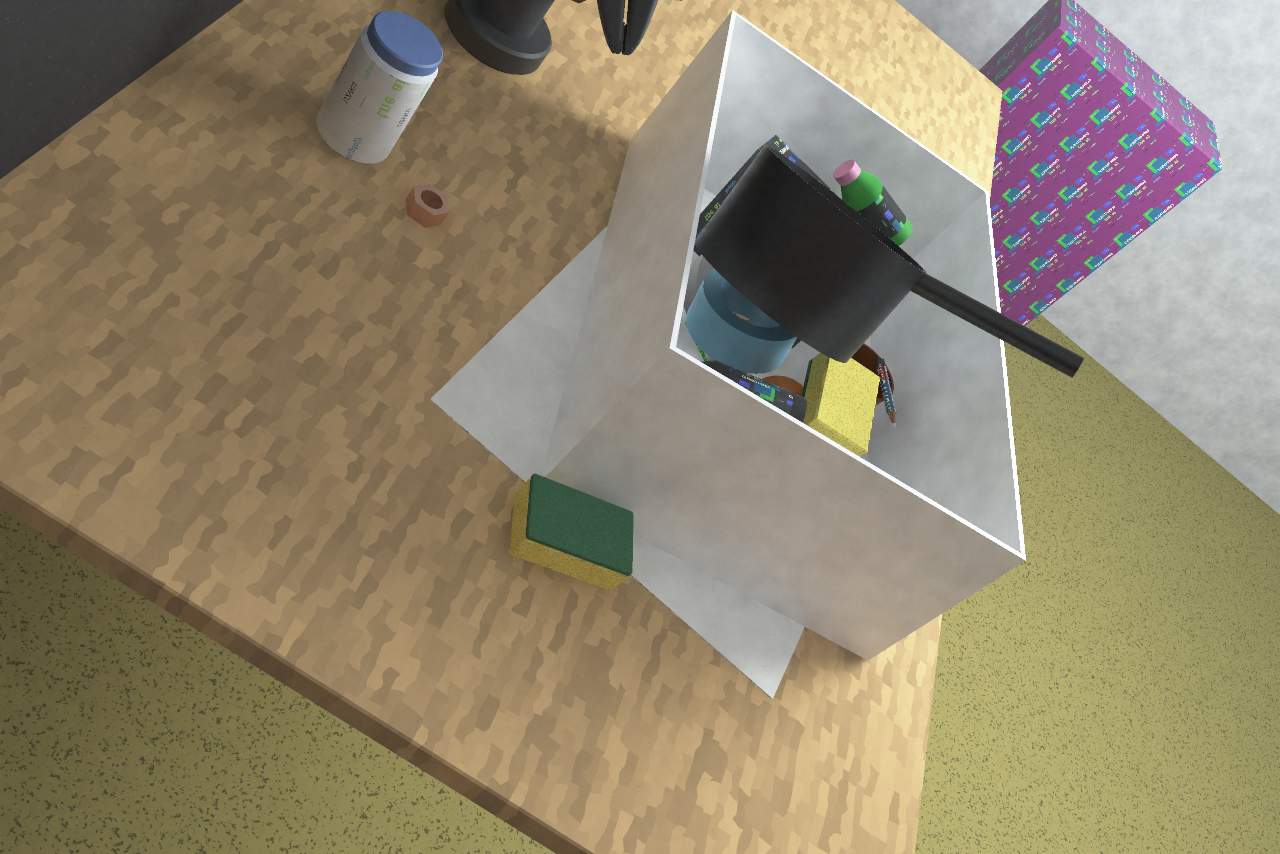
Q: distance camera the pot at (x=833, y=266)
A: Estimated at 113 cm.
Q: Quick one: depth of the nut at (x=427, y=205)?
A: Depth: 130 cm.
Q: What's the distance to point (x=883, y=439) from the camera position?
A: 148 cm, roughly.
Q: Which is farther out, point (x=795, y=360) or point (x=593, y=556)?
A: Point (x=795, y=360) is further.
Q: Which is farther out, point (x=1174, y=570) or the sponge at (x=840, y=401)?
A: Point (x=1174, y=570) lies farther out.
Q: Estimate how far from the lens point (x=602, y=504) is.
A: About 115 cm.
